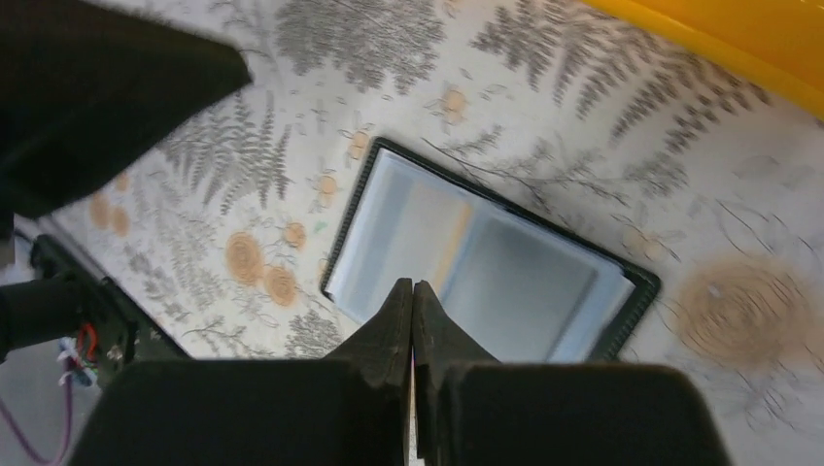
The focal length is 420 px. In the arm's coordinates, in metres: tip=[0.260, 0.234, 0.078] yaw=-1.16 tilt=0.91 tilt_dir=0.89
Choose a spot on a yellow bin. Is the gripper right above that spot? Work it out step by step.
Yellow bin: at (759, 36)
Where the gripper would land: (489, 260)
Gap right in the picture: about 0.103 m
Gap up in the picture: about 0.091 m
Picture right, in the arm's axes = (cos(yaw), sin(yaw)) = (cos(-1.16), sin(-1.16)) = (0.399, -0.917)
Picture up, in the arm's axes = (-sin(yaw), cos(yaw)) = (0.917, 0.399)
Move = gap right * picture right + gap up * picture up = 0.103 * (0.399, -0.917) + 0.091 * (0.917, 0.399) = (0.125, -0.058) m
Goal = tip + move = (0.260, 0.234) + (0.125, -0.058) = (0.385, 0.176) m
Length of the move = sqrt(0.125^2 + (-0.058)^2) = 0.138 m
Lined up (within 0.02 m)? 0.138 >= 0.02, so no
